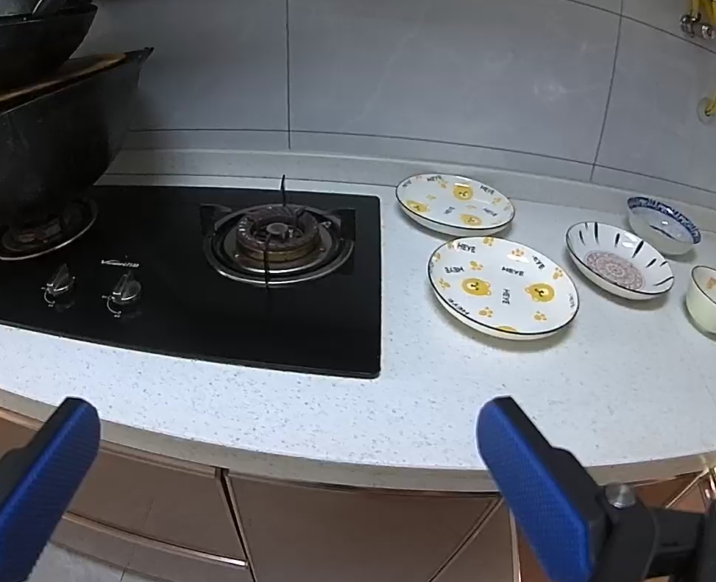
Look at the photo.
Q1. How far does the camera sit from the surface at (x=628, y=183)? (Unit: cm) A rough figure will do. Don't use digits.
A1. Seventy-eight centimetres.

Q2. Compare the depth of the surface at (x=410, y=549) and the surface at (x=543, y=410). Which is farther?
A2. The surface at (x=410, y=549).

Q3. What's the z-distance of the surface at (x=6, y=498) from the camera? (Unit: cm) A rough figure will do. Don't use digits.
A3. Six centimetres.

